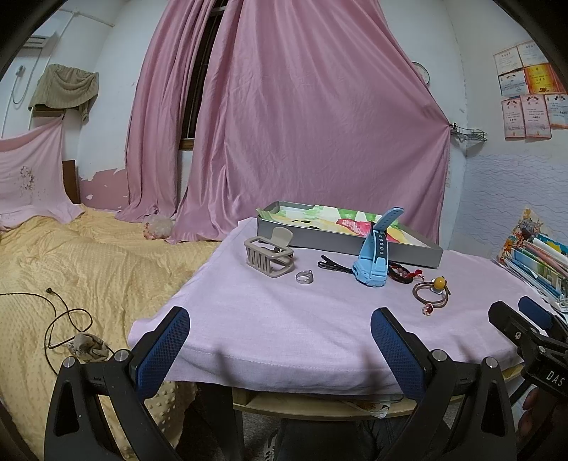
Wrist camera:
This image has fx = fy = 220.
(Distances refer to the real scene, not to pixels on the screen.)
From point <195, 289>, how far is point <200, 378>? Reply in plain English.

Best guess: 8.8 cm.

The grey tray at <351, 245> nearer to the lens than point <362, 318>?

No.

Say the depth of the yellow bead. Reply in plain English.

24.1 cm from the camera.

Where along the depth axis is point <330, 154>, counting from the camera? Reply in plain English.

It's 109.6 cm away.

